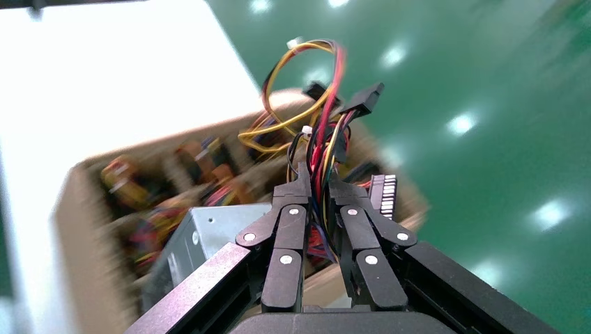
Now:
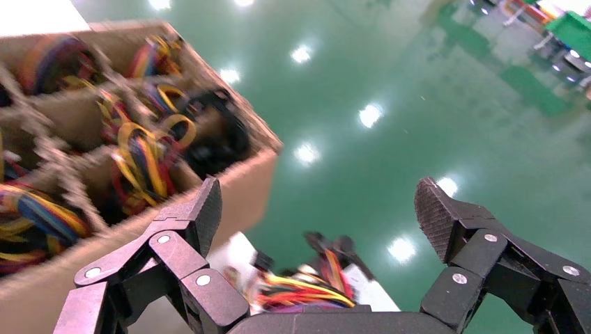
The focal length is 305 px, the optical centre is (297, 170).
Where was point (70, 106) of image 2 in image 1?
[265, 168]
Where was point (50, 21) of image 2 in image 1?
[213, 65]
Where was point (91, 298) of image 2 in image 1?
on the gripper
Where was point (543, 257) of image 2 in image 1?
on the gripper
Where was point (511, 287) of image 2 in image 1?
on the gripper
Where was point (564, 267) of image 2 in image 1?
on the gripper
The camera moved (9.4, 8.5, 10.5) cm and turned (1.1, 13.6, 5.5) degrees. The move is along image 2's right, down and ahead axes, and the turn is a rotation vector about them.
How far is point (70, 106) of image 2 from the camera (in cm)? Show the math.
In image 1: (265, 168)
Lens distortion: small
Corrected for the turn = (265, 168) rotated by (-1.1, -13.6, -5.5) degrees = (189, 181)
Parallax in x = 189 − 70 = 119 px
Pixels from centre = 189 − 297 = -108 px
Depth = (focal length × move right − pixels from centre × move ahead) ÷ parallax = (305 × 9.4 − (-108) × 10.5) ÷ 119 = (2867 − (-1134)) ÷ 119 = 4001 ÷ 119 = 33.6 cm
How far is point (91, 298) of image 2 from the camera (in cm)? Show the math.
In image 1: it moves with the camera, so can't triangulate
Depth ≈ 7.7 cm
